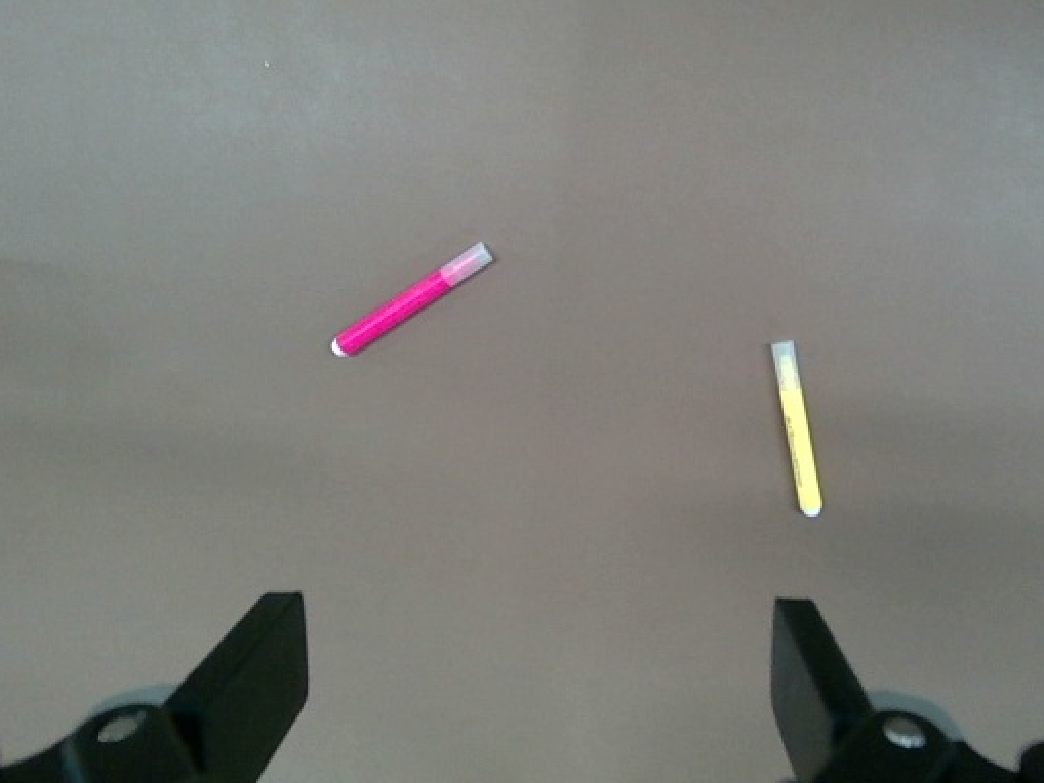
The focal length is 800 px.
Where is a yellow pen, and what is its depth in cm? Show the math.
Pixel: (784, 353)
Edges: (782, 343), (812, 515)
Size in the image = sqrt((812 - 782)^2 + (515 - 343)^2) = 175 px
Actual size: about 13.1 cm
Depth = focal length * actual size / size in the image = 800 * 13.1 / 175 = 59.9 cm
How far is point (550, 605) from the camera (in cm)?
61.1
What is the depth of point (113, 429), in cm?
59.1
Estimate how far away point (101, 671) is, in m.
0.622
